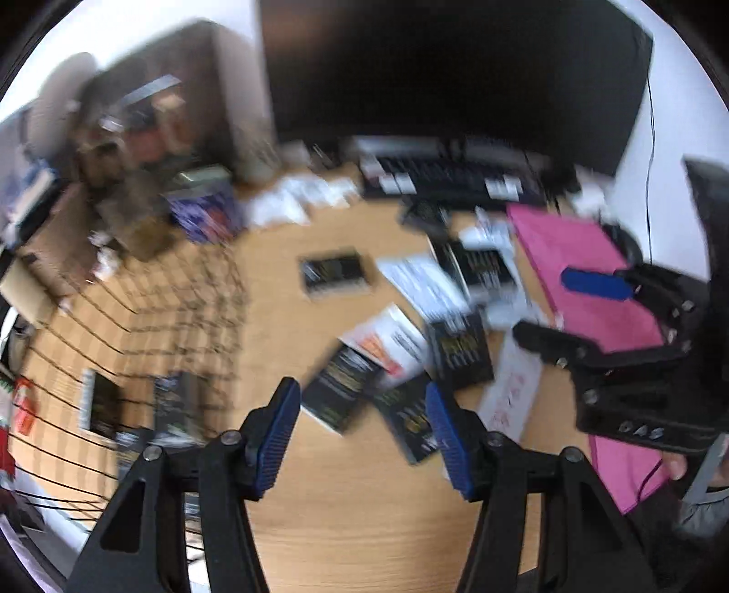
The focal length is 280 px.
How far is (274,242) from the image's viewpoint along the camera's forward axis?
32.8 cm

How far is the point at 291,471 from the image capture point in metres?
0.18

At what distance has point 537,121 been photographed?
247 mm

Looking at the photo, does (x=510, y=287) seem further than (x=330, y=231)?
No

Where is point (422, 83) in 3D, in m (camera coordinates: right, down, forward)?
(0.069, -0.253, 0.231)

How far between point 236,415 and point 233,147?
42.8 centimetres

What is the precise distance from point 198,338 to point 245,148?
1.031ft

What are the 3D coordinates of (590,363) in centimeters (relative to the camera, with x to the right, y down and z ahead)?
(9.1, 2.1, 8.1)

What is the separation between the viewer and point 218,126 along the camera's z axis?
329 mm

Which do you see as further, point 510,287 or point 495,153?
point 495,153

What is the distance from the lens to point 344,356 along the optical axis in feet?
0.69

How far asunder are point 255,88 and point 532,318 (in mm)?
505

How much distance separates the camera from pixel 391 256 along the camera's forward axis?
12.08 inches

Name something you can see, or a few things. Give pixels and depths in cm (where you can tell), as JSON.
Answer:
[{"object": "pink mat", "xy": [571, 241], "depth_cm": 32.5}, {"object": "dark monitor", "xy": [447, 69]}, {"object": "wooden desk", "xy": [356, 511], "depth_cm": 16.3}, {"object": "purple box", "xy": [205, 212], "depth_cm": 28.7}, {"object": "keyboard", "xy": [456, 176], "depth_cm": 37.2}, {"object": "black wire basket", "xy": [151, 292]}]

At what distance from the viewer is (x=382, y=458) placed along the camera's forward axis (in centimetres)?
18.7

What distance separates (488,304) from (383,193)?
0.22 meters

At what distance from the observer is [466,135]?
0.28 metres

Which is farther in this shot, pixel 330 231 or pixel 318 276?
pixel 330 231
